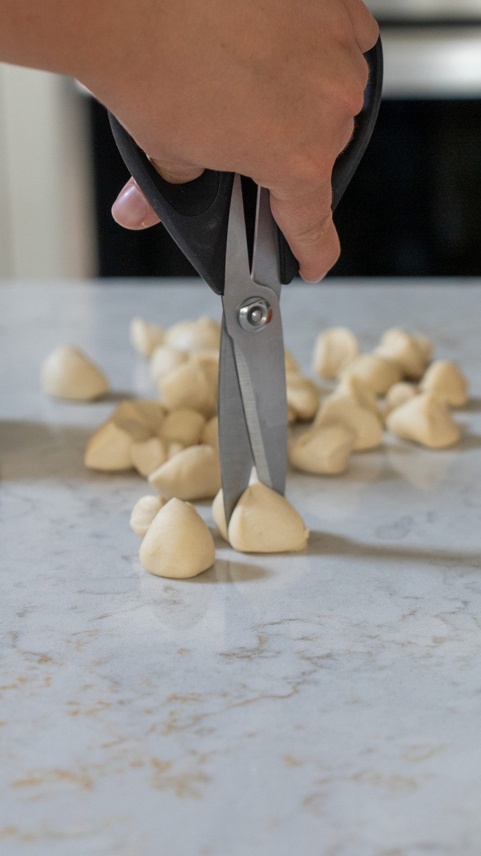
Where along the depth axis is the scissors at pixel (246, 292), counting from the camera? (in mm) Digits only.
484
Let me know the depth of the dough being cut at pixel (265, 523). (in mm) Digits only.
490
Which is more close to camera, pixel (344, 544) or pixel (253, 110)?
pixel (253, 110)
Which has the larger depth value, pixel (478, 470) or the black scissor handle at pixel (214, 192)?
pixel (478, 470)
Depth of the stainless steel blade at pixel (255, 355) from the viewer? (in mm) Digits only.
493
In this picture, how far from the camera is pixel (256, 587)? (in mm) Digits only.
470
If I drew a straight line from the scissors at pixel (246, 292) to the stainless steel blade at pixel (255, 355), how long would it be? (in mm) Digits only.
25
